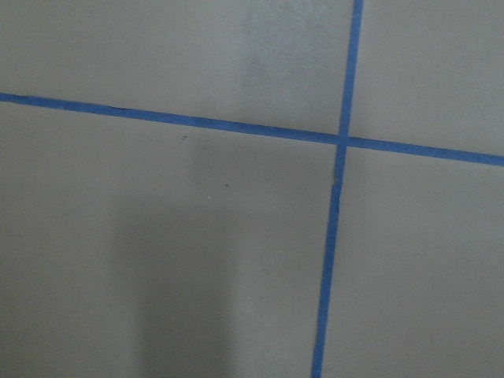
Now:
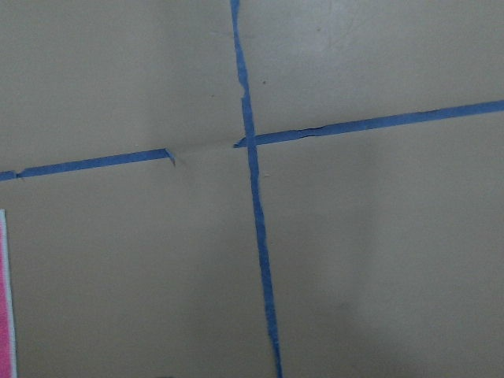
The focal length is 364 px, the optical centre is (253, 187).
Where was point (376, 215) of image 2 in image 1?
[55, 190]
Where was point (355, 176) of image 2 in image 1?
[48, 150]
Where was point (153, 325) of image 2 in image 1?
out of view
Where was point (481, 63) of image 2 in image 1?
[183, 79]
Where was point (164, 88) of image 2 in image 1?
out of view
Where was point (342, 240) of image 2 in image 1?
[19, 206]
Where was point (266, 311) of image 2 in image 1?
out of view
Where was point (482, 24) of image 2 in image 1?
[195, 45]
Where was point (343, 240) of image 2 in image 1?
[20, 206]
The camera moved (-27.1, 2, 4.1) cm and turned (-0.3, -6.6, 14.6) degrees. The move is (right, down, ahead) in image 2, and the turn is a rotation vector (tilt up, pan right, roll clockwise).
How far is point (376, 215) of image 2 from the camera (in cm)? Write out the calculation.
Same point in image 1: (55, 190)
Lens distortion: small
With the camera's turn undone = (55, 190) rotated by (0.3, 6.6, -14.6) degrees = (112, 230)
Shift in x = 112 - 376 = -264 px
Pixels from centre = 112 - 253 = -141 px
Depth = (focal length · move right - pixels from centre · move ahead) / shift = (364 · (-27.1) - (-141) · 4.1) / (-264) = (-9864.4 - (-578.1)) / (-264) = -9286.3 / (-264) = 35.2 cm
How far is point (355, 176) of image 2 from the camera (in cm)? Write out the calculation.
Same point in image 1: (48, 150)
Lens distortion: small
With the camera's turn undone = (48, 150) rotated by (0.3, 6.6, -14.6) degrees = (97, 195)
Shift in x = 97 - 355 = -258 px
Pixels from centre = 97 - 253 = -156 px
Depth = (focal length · move right - pixels from centre · move ahead) / shift = (364 · (-27.1) - (-156) · 4.1) / (-258) = (-9864.4 - (-639.6)) / (-258) = -9224.8 / (-258) = 35.8 cm
